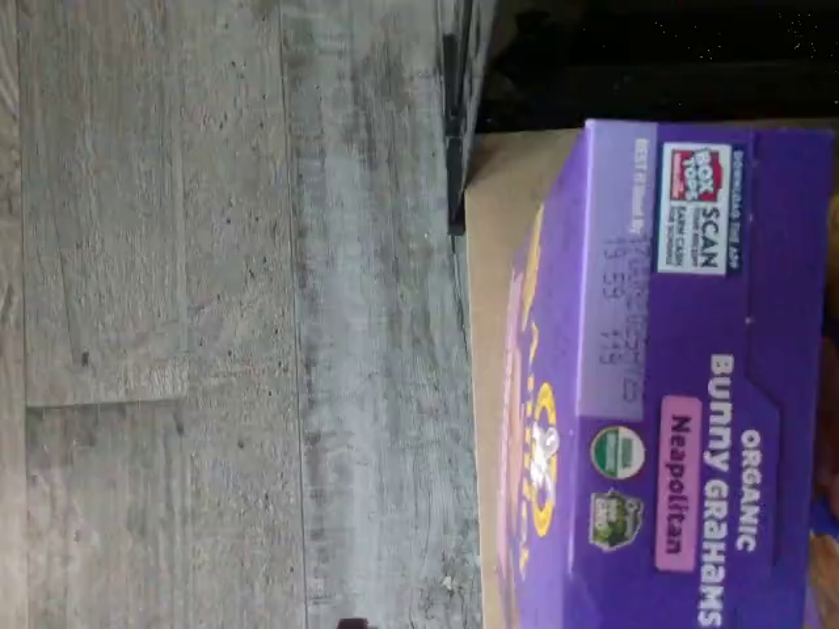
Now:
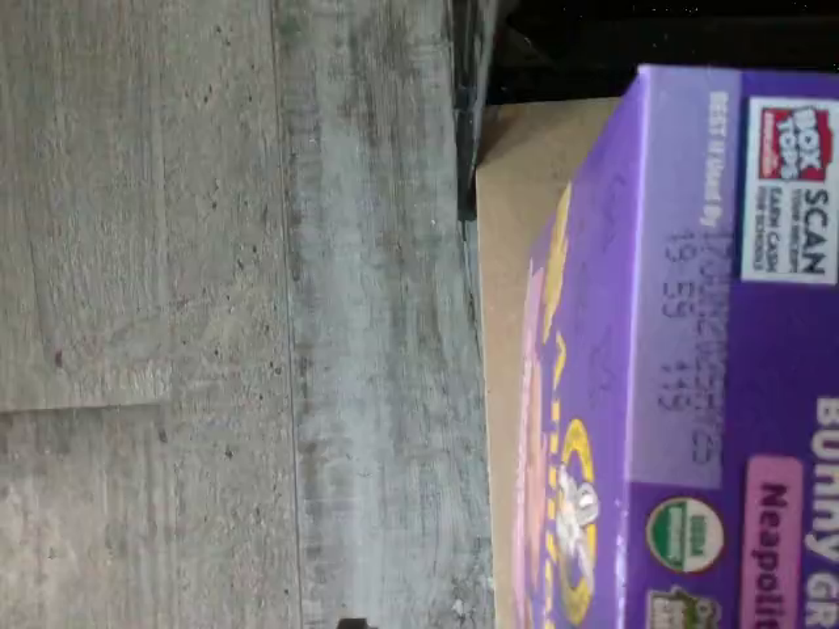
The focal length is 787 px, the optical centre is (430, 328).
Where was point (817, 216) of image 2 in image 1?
[711, 226]
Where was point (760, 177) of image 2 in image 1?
[671, 199]
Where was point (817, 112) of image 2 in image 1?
[711, 152]
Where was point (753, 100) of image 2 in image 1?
[666, 144]
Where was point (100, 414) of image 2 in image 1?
[123, 409]
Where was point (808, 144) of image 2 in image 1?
[704, 175]
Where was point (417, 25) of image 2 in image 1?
[412, 61]
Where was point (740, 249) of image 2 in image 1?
[656, 250]
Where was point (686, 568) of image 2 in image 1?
[618, 476]
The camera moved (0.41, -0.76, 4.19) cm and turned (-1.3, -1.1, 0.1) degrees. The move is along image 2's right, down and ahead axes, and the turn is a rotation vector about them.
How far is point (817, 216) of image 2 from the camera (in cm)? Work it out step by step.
Same point in image 1: (711, 226)
Lens distortion: small
Without the rotation = (711, 226) rotated by (1.3, 1.1, -0.1) degrees = (729, 206)
Parallax in x = 729 - 817 = -88 px
Pixels from centre = 729 - 430 = 299 px
Depth = (focal length * move right - pixels from centre * move ahead) / parallax = (787 * 0.41 - 299 * 4.19) / (-88) = (322.67 - 1252.81) / (-88) = -930.14 / (-88) = 10.6 cm
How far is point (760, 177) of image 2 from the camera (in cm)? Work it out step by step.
Same point in image 1: (671, 199)
Lens distortion: small
Without the rotation = (671, 199) rotated by (1.3, 1.1, -0.1) degrees = (688, 179)
Parallax in x = 688 - 760 = -72 px
Pixels from centre = 688 - 430 = 258 px
Depth = (focal length * move right - pixels from centre * move ahead) / parallax = (787 * 0.41 - 258 * 4.19) / (-72) = (322.67 - 1081.02) / (-72) = -758.35 / (-72) = 10.5 cm
